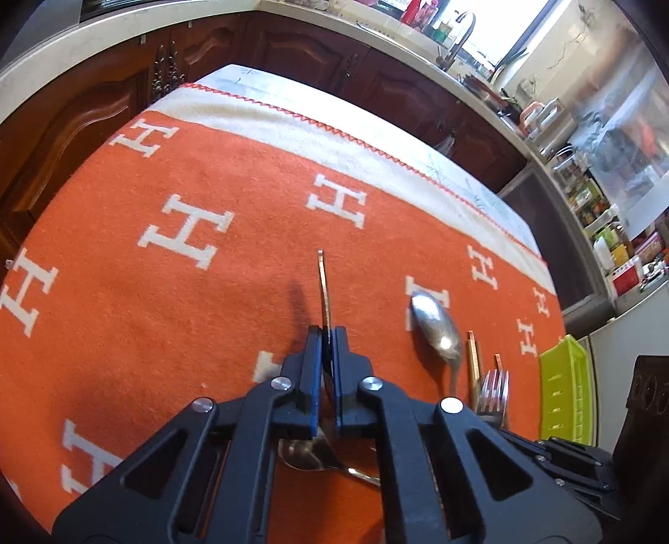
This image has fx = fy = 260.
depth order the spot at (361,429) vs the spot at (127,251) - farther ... The spot at (127,251)
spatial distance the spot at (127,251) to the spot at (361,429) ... 0.142 m
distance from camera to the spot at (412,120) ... 0.733 m
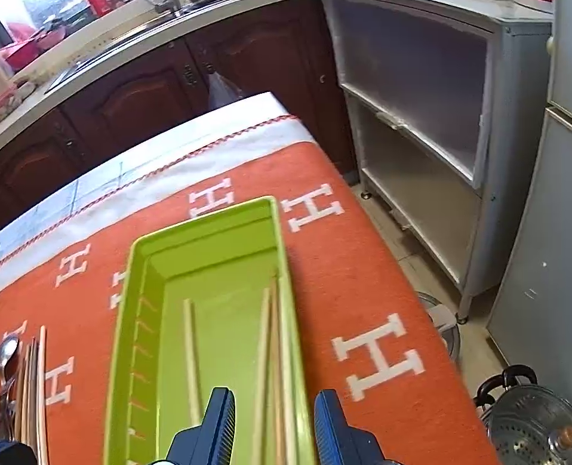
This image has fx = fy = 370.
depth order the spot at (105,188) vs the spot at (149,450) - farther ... The spot at (105,188)
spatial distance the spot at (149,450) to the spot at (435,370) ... 0.185 m
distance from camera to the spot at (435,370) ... 0.192 m
